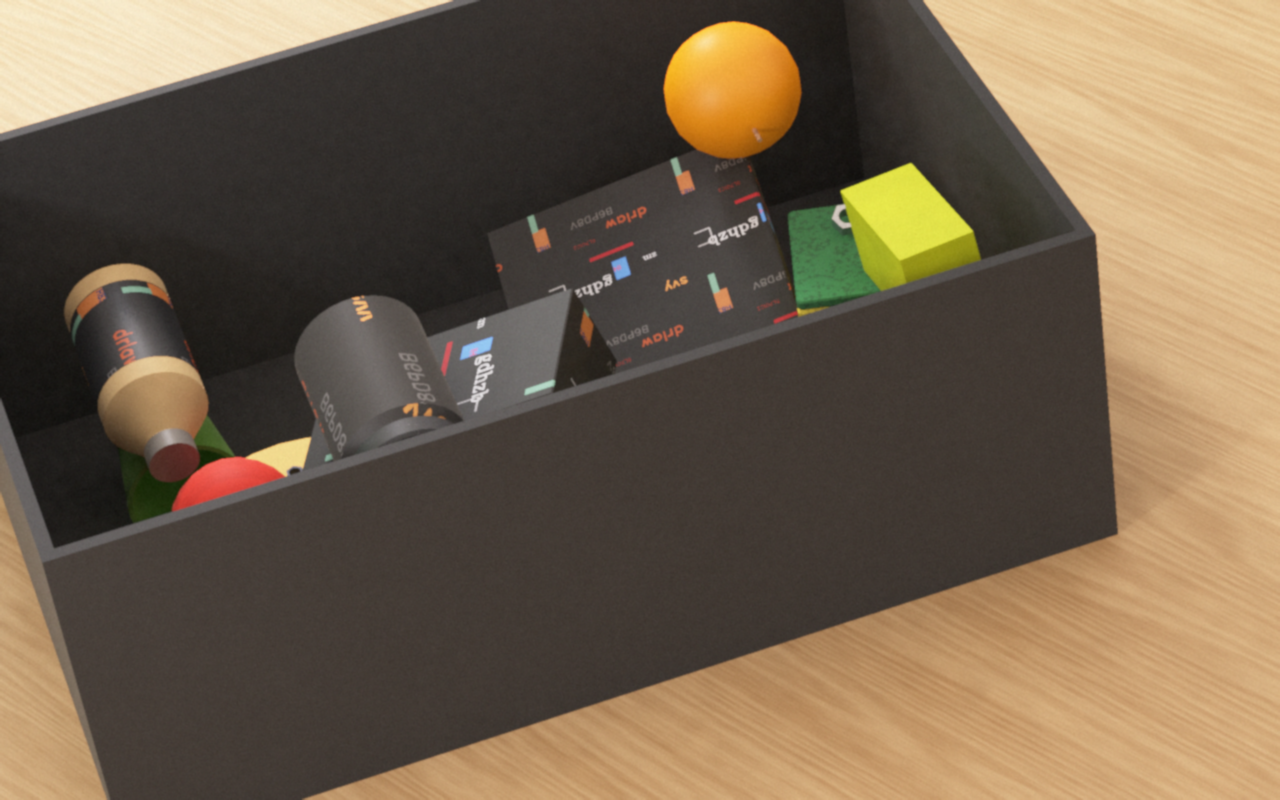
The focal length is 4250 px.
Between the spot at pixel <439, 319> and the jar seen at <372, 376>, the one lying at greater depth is the spot at pixel <439, 319>.
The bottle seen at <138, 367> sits 2.49 metres from the camera.
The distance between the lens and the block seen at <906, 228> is 2.39 metres.
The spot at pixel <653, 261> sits 2.55 metres from the camera.
